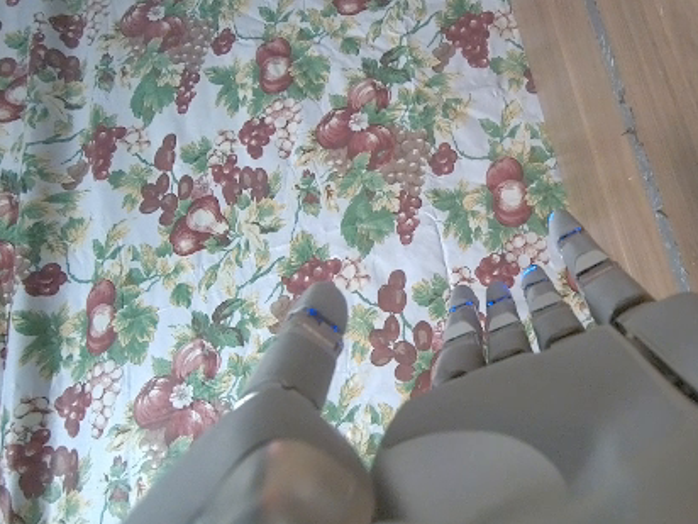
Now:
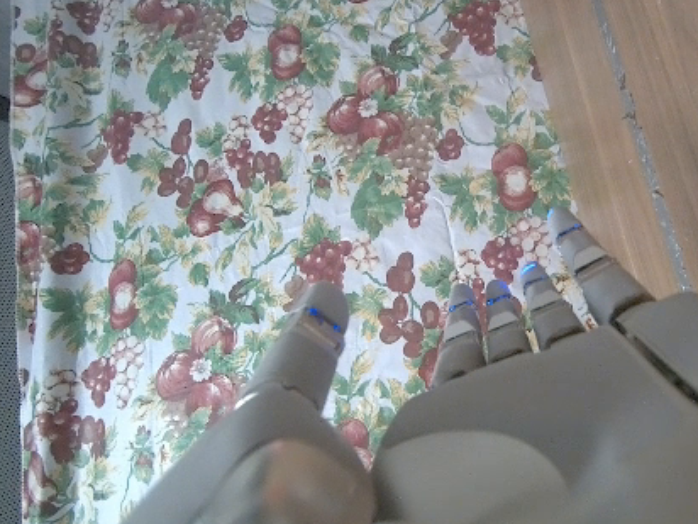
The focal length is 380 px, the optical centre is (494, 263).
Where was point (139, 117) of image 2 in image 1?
[122, 132]
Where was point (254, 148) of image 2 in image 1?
[241, 163]
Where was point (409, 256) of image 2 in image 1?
[400, 275]
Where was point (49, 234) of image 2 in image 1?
[25, 254]
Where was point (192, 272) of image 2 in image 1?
[174, 292]
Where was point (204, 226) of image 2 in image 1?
[187, 244]
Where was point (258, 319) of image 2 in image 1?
[243, 342]
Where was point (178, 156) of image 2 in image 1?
[162, 172]
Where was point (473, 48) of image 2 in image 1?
[466, 60]
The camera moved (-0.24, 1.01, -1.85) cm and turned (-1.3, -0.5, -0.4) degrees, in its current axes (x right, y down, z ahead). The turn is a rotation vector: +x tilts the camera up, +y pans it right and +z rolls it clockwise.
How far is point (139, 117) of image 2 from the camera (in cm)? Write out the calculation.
Same point in image 1: (122, 132)
Lens distortion: small, but non-square pixels can throw off triangulation
Depth ≈ 61.1 cm
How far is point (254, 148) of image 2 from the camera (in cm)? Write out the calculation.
Same point in image 1: (241, 163)
Lens distortion: small, but non-square pixels can throw off triangulation
Depth ≈ 58.4 cm
